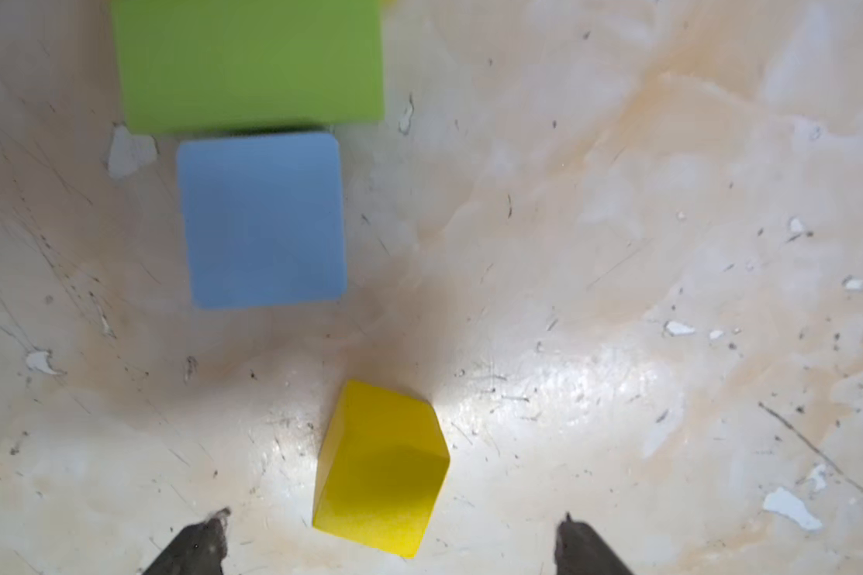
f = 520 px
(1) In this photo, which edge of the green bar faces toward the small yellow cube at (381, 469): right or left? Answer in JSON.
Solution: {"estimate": "right"}
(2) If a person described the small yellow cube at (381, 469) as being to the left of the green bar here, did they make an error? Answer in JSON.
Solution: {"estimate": "yes"}
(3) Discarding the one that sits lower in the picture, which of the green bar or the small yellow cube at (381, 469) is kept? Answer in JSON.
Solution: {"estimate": "the green bar"}
